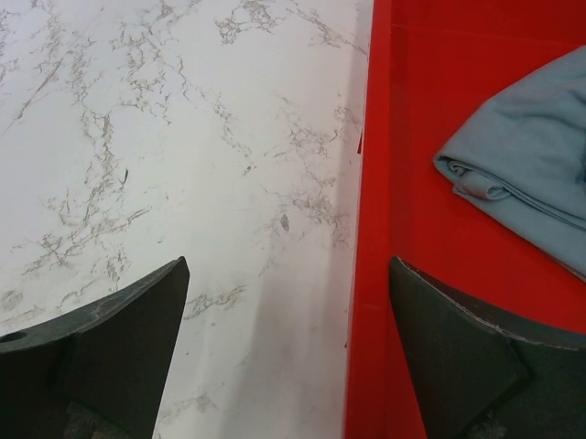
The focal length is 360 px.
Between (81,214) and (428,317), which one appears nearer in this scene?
(428,317)

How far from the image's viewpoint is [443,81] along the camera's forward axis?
1.088ft

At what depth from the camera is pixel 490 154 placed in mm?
253

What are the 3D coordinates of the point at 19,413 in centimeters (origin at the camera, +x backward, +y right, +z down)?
(-6.0, -4.6, 3.3)

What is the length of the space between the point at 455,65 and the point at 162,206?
0.30m

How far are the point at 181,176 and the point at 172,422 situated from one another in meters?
0.16

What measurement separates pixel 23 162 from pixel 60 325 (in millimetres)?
253

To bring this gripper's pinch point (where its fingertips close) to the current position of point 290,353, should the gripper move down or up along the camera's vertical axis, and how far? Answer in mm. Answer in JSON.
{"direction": "down", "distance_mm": 54}

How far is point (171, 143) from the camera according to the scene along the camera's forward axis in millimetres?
287

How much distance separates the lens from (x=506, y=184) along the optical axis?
0.24 m

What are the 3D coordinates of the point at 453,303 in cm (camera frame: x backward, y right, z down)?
(-9.5, 4.3, 2.2)

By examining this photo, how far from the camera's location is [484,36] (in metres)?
0.37

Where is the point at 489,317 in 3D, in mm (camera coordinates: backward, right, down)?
(-85, 48, 23)

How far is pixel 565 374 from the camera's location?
54mm

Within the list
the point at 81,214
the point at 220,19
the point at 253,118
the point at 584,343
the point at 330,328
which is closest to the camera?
the point at 584,343

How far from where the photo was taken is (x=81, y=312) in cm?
9.2

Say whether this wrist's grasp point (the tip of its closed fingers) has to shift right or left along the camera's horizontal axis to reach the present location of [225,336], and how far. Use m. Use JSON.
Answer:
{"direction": "left", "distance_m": 0.036}

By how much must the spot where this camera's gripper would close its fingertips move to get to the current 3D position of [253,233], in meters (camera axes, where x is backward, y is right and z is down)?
(-0.094, -0.024, -0.012)

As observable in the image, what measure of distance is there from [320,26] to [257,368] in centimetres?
35.1

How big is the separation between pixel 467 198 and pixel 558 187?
58mm

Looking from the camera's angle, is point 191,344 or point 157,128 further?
point 157,128

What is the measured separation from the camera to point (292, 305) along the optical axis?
0.712ft

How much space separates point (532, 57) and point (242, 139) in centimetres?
30.7

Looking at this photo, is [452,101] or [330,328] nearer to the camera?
[330,328]

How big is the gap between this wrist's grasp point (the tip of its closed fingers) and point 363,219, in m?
0.04

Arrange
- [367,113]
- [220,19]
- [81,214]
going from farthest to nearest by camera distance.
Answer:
1. [220,19]
2. [81,214]
3. [367,113]

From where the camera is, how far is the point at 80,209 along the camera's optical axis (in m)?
0.25
